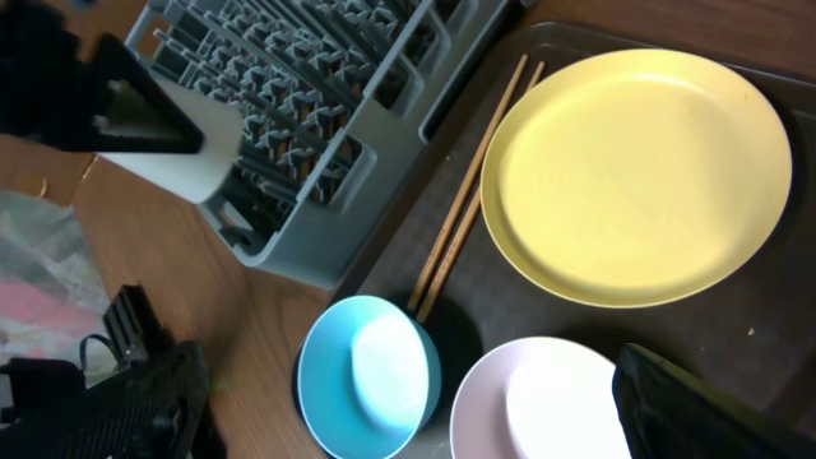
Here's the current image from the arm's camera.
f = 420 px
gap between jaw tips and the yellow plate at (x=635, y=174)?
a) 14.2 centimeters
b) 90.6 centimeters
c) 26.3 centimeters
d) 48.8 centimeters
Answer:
c
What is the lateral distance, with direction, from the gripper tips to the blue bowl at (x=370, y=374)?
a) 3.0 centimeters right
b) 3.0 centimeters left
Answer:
b
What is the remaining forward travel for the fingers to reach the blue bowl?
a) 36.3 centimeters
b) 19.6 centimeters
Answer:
b
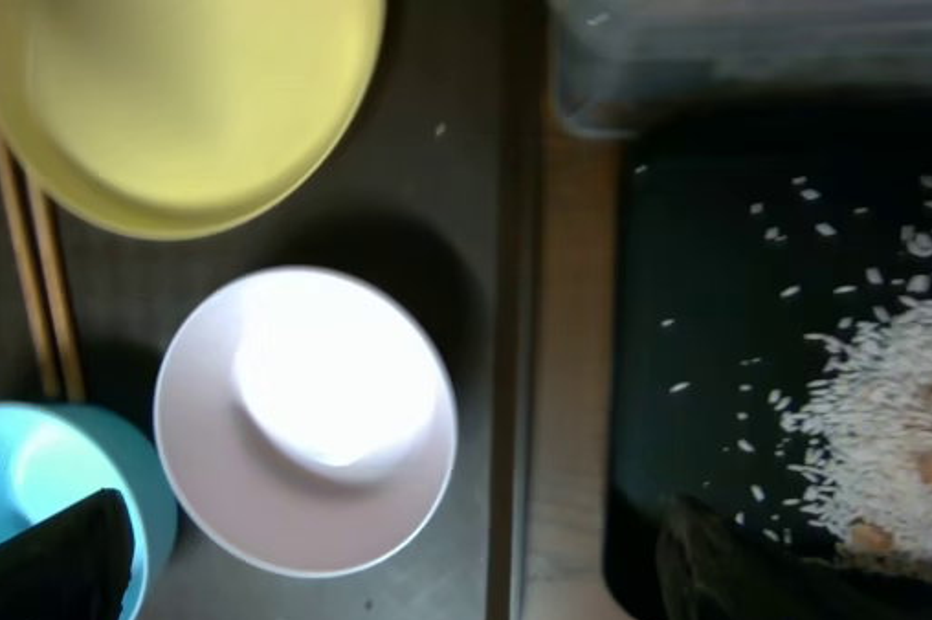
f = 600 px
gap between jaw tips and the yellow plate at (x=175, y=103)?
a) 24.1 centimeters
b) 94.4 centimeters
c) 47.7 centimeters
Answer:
a
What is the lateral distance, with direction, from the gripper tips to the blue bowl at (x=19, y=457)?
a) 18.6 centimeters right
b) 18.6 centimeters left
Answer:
b
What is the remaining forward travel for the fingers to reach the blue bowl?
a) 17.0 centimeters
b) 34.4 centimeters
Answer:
a
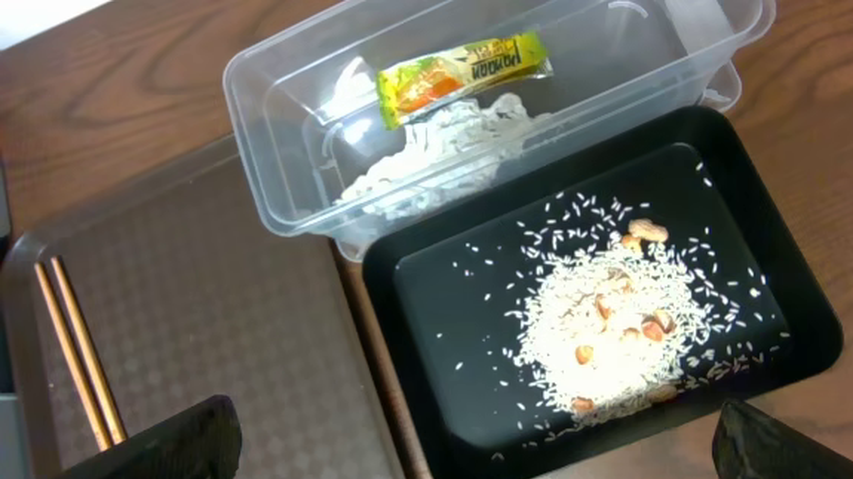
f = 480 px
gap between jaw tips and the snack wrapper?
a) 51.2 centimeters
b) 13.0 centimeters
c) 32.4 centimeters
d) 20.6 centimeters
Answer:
c
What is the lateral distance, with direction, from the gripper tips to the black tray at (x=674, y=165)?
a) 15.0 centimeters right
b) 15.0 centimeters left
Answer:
a
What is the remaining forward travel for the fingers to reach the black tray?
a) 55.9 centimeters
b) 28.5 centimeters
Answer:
b
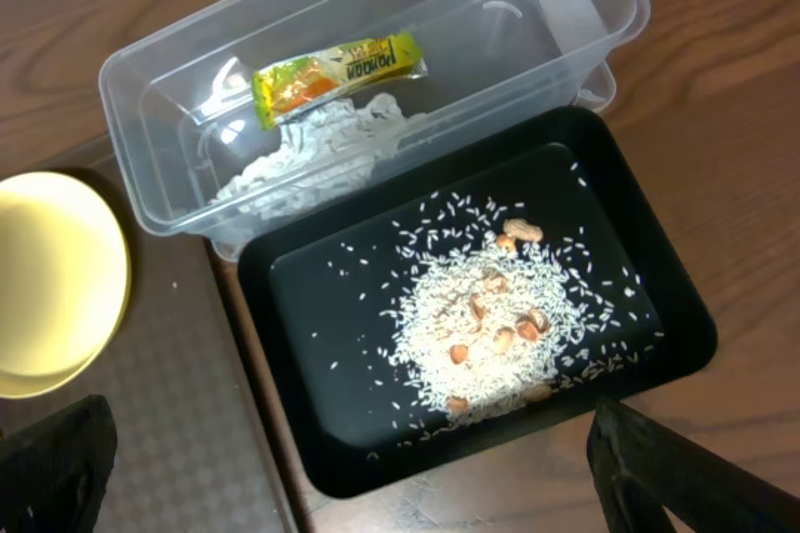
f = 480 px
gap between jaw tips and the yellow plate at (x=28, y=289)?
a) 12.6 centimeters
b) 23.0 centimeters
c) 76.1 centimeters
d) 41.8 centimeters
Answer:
d
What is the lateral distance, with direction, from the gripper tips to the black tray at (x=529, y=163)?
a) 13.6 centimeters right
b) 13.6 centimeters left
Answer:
a
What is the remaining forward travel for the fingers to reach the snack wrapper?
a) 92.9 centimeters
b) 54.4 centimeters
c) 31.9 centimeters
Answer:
c
